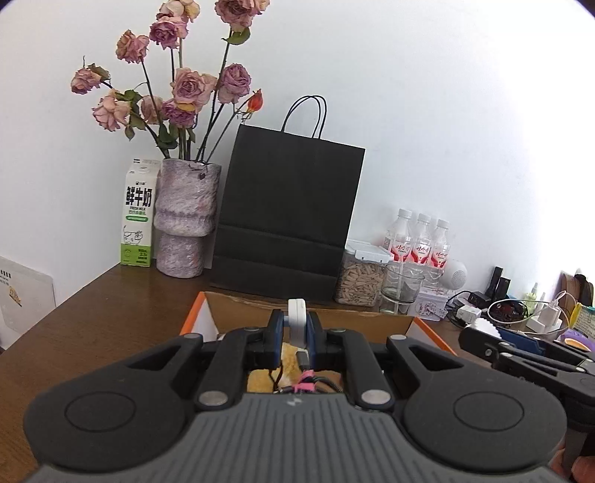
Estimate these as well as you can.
### please estimate depth for the surface at (350, 211)
(Unit: cm)
53.6

### From the camera, how far is the surface at (230, 299)? (Unit: cm)
36.7

### Which is the more faraway one, the surface at (223, 171) or the surface at (96, 328)?
surface at (223, 171)

